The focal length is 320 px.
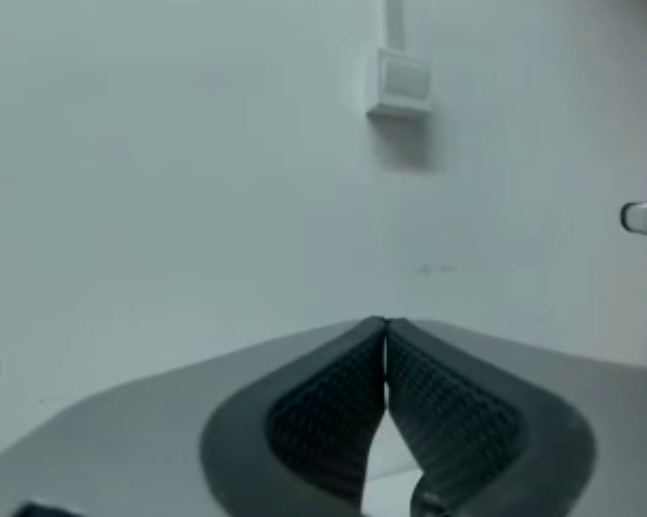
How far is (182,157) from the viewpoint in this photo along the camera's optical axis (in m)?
0.352

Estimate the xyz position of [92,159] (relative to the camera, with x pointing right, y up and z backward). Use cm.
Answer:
(-26.7, 9.7, -32.5)

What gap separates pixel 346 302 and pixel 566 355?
0.502m

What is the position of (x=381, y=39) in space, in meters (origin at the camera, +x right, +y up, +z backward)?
(0.079, 0.317, -0.390)

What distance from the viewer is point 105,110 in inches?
12.57

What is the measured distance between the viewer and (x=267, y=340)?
0.408m

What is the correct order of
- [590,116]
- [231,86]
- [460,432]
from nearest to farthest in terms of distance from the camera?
[460,432]
[231,86]
[590,116]

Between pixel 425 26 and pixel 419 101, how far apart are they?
0.550 feet

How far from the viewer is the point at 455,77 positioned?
433mm

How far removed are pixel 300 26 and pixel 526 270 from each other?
21.67 inches

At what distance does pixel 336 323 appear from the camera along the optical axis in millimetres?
429

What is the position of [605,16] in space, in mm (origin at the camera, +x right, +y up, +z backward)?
(840, 672, -549)

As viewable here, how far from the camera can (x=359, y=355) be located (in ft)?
0.330

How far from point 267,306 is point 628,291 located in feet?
2.946

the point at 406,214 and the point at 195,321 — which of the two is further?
the point at 406,214

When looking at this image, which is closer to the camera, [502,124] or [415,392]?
[415,392]

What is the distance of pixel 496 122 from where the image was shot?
0.466 metres

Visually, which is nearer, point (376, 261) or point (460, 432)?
point (460, 432)

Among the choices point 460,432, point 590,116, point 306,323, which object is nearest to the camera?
point 460,432

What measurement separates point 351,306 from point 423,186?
0.644 ft

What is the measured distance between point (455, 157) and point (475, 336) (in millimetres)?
291

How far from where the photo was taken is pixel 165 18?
31.4cm

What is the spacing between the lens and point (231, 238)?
38.1cm
